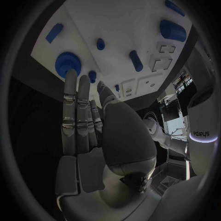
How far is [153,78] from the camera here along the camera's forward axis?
0.189m

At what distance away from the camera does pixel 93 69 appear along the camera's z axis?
0.460ft

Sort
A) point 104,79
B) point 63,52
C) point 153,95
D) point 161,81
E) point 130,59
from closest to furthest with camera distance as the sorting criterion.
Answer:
point 63,52 < point 130,59 < point 104,79 < point 161,81 < point 153,95

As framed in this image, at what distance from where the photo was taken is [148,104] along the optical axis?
1.813 feet

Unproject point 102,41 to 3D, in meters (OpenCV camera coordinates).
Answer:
(-0.011, -0.088, 0.075)

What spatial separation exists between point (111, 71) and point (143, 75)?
4.86 inches

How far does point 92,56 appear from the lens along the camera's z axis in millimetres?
112

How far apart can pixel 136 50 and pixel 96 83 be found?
138 millimetres

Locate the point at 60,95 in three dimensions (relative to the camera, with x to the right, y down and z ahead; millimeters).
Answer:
(-192, -48, 195)

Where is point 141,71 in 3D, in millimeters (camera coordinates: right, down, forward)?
(107, -101, 169)

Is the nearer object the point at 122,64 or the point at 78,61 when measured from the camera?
the point at 78,61

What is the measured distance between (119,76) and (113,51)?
3.07 inches

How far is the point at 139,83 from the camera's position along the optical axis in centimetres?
21.4

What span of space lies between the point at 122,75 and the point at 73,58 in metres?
0.139

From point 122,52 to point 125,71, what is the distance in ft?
0.202

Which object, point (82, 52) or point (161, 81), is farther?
point (161, 81)

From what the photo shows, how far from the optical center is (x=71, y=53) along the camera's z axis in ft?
0.297

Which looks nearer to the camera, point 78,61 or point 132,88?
point 78,61

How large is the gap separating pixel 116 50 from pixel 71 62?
0.092 meters

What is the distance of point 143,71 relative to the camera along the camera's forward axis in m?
0.168

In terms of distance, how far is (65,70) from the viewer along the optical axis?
0.100m

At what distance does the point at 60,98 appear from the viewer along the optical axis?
8.24 inches

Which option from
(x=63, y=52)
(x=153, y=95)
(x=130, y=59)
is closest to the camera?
(x=63, y=52)
